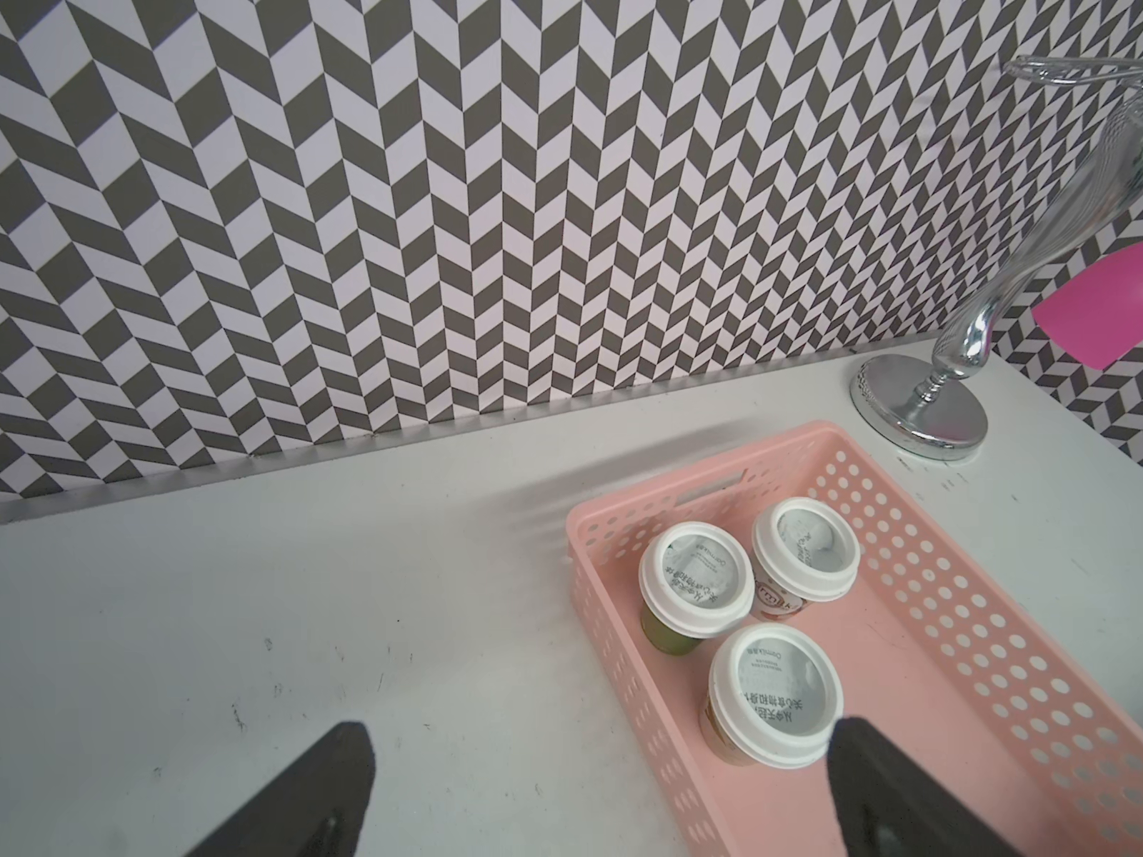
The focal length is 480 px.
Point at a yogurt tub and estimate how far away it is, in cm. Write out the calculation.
Position in the image: (695, 560)
Edges: (641, 590), (753, 585)
Apparent span = √((753 − 641)² + (590 − 585)²) = 112 px
Physical span ≈ 6.8 cm
Depth = focal length × physical span ÷ apparent span = 480 × 6.8 ÷ 112 = 29.1 cm
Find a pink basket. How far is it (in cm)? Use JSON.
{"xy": [957, 676], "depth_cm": 35.5}
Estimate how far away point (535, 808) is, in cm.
28.1
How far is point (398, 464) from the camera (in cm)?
42.8
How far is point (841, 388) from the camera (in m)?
0.584
